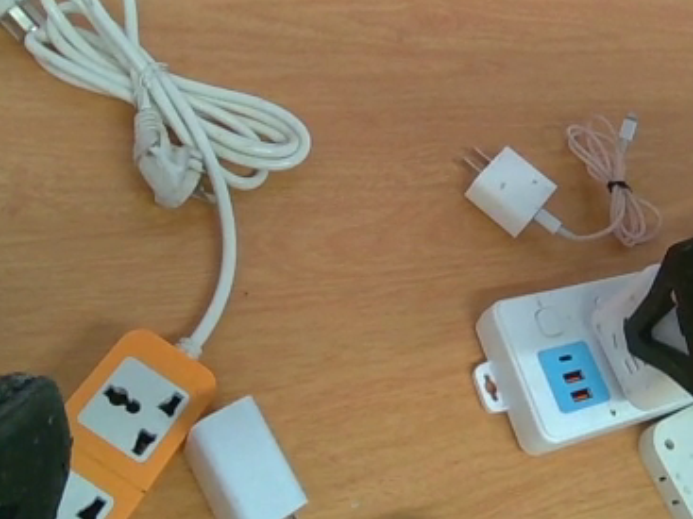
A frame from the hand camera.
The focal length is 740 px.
### If this photo were cut into a left photo and a right photo, which one, right or left, would the white power strip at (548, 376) mostly fit into?
Right

### If a marble started at the white power strip and rolled straight toward the left edge of the photo, would it cross the photo's centre line?
Yes

